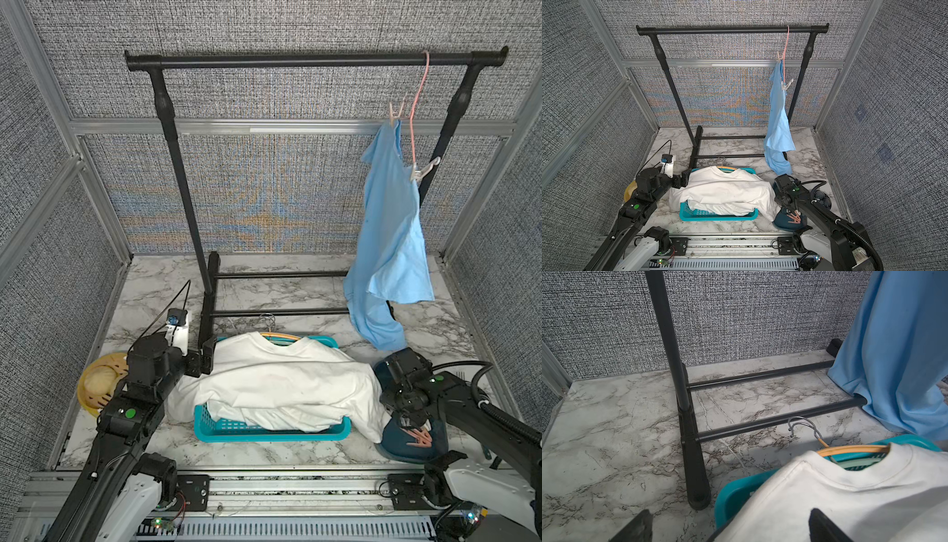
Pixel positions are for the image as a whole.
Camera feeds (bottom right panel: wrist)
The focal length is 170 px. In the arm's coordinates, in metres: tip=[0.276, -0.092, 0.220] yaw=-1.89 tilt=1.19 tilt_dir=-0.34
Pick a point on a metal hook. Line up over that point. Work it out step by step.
Metal hook: pixel (817, 432)
Where the gripper would land: (722, 539)
Error right in the picture: about 0.217 m
Error up in the picture: about 0.211 m
Picture right, in the arm's axes = (cos(yaw), sin(yaw)) = (cos(-1.89), sin(-1.89)) = (-0.314, -0.949)
Picture up, in the arm's axes = (-sin(yaw), cos(yaw)) = (0.949, -0.314)
Move = error right * picture right + error up * picture up = 0.217 * (-0.314, -0.949) + 0.211 * (0.949, -0.314) = (0.132, -0.272) m
New position = tip + move = (0.276, -0.092) + (0.132, -0.272) = (0.408, -0.364) m
Distance to move = sqrt(0.132^2 + (-0.272)^2) = 0.302 m
Lined up before the move (within 0.02 m)? 0.302 >= 0.02, so no
